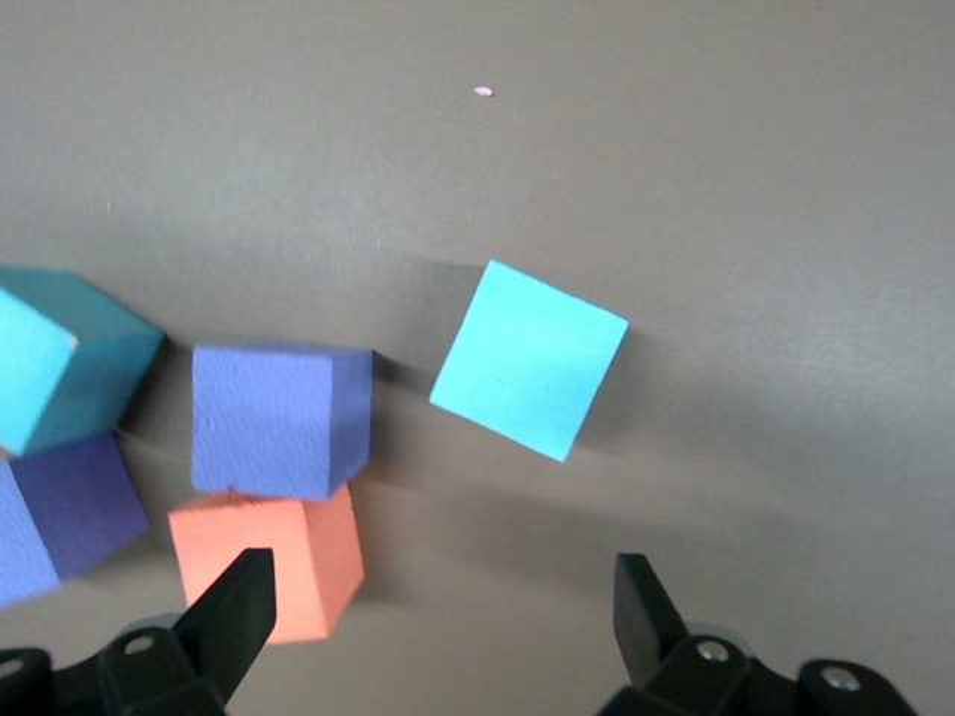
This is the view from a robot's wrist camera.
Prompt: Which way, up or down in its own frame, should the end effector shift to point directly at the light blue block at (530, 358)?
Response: up

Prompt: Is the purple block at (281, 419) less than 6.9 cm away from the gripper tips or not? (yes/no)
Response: No

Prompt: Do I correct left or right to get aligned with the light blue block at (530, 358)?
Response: right

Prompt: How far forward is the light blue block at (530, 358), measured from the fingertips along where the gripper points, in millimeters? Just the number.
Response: 68

